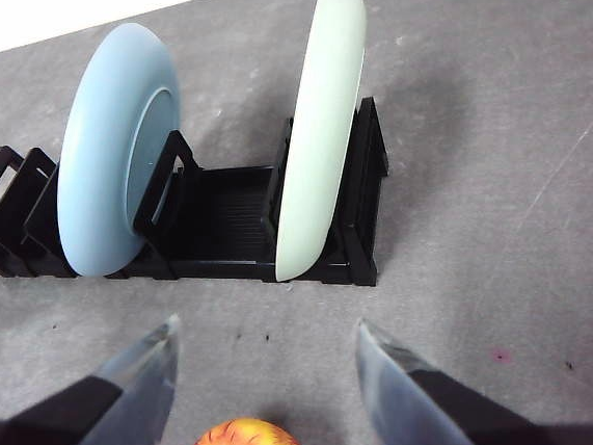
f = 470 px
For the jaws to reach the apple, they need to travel 1.7 cm left, 12.4 cm down and 8.6 cm forward.
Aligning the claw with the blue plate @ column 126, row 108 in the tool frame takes 9.1 cm left and 4.4 cm up.
